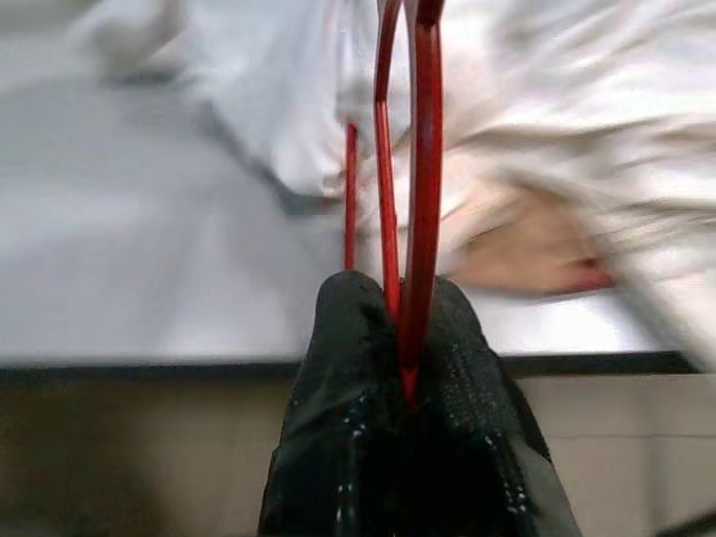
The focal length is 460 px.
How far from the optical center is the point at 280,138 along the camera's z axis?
21.3 centimetres

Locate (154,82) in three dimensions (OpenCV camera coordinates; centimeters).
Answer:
(-12.6, -11.5, 28.6)

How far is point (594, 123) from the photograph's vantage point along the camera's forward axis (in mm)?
203

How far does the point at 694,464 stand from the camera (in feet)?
2.653

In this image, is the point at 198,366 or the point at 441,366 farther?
the point at 198,366

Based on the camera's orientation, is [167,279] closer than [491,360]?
No

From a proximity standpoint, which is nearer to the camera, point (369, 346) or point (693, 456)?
point (369, 346)

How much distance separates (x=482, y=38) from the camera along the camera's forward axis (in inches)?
8.78

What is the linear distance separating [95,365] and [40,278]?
5.2cm

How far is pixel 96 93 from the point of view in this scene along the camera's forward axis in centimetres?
28.0

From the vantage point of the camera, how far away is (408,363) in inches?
2.73

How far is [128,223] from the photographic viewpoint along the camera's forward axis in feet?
0.685

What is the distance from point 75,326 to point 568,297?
0.640ft

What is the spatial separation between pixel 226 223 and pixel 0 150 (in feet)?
0.456

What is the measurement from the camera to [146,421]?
859 mm

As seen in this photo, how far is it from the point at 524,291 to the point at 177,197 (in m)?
0.164

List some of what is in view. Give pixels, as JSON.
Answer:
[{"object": "red hanger", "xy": [424, 134]}]

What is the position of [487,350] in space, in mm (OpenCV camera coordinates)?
(19, 12, 69)
